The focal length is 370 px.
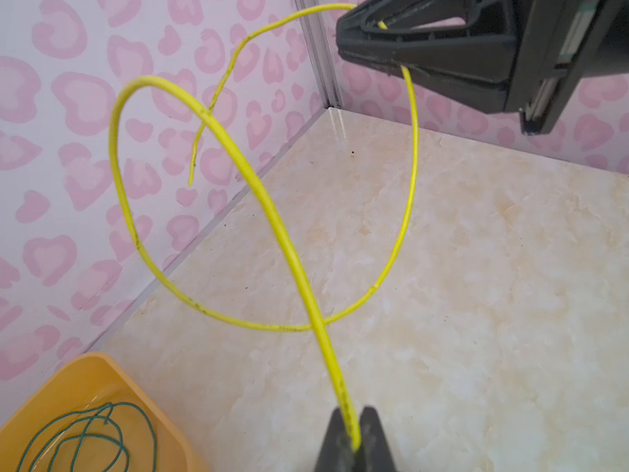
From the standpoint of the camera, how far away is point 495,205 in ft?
1.674

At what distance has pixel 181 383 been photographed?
49.1 centimetres

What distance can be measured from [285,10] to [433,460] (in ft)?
2.243

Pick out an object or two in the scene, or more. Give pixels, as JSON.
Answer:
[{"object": "thin bright yellow cable", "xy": [315, 326]}]

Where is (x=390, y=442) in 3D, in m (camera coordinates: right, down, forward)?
(0.081, 0.198, 0.379)

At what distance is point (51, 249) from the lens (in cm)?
51.5

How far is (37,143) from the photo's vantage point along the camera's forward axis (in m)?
0.467

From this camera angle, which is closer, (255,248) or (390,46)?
(390,46)

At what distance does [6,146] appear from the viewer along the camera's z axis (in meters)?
0.448

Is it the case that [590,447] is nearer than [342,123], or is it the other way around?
[590,447]

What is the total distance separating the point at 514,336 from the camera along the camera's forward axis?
0.400 metres

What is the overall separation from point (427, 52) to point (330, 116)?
63.4 cm

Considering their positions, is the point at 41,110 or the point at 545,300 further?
the point at 41,110

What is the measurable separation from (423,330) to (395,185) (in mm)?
241

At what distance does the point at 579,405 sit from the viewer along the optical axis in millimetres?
345

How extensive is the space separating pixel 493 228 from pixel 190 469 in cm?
43.8

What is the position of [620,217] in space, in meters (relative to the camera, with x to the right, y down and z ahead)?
(0.404, -0.022, 0.441)

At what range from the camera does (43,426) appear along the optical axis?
47.5cm
